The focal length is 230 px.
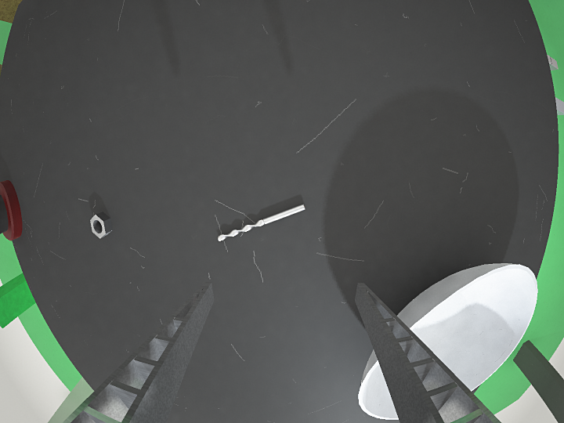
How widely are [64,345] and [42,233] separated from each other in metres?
0.255

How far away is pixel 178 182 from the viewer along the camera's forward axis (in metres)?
0.156

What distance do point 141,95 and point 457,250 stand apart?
285 millimetres

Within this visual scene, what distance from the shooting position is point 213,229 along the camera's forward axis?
0.163 m

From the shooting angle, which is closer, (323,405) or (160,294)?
(160,294)

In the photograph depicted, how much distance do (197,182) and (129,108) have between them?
86 millimetres

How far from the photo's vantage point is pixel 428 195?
14.8 centimetres

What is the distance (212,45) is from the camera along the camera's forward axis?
12.9 centimetres

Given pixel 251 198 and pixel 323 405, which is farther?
pixel 323 405

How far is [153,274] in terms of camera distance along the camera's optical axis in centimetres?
17.8

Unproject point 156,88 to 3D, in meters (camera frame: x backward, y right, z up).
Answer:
(-0.138, -0.093, 0.091)

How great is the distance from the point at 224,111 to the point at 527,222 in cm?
30.5

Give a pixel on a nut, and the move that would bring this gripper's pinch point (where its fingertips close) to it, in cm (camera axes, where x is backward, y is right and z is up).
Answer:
(97,225), offset (-6.3, -16.8, 2.5)

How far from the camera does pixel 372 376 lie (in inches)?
6.20

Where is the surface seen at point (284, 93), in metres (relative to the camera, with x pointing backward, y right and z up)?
(-0.137, 0.002, 0.076)

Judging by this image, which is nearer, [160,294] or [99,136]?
[99,136]

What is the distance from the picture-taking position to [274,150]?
0.482 feet

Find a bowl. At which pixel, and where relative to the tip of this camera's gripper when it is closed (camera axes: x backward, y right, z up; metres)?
(462, 327), offset (-0.072, 0.190, -0.085)

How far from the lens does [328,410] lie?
222 mm
